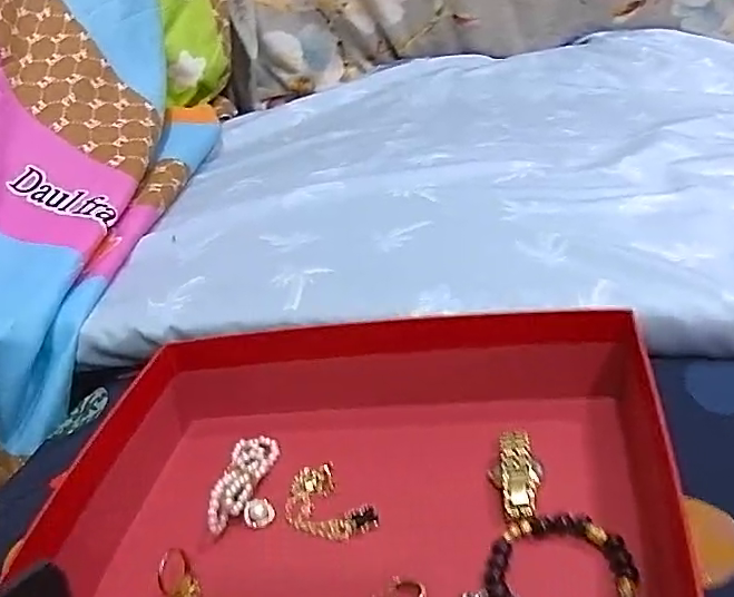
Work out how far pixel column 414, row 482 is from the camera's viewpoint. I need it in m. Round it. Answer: 0.29 metres
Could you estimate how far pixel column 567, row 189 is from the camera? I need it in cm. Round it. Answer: 51 centimetres
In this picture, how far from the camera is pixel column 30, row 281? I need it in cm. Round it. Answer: 46 centimetres
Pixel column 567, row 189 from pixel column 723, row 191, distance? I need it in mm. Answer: 123 millimetres
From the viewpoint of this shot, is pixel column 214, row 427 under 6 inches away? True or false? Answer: false
